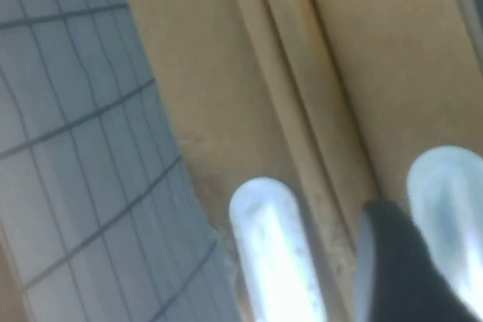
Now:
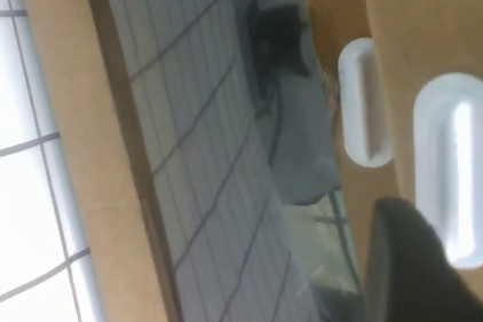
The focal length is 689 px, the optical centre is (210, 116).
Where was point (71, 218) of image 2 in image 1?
out of view
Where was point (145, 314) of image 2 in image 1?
out of view
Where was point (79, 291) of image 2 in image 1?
out of view
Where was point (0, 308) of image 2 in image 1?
out of view
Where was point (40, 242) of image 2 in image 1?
out of view
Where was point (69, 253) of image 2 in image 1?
out of view
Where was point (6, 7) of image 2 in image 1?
out of view
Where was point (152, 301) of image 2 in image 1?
out of view
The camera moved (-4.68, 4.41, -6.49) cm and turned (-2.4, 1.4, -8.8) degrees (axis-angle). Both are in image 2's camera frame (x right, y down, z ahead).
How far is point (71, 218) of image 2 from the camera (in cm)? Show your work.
In image 1: out of view, so can't triangulate
Estimated depth ≈ 27.5 cm
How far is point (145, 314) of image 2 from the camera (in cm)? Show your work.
In image 1: out of view, so can't triangulate
Estimated depth ≈ 26.9 cm
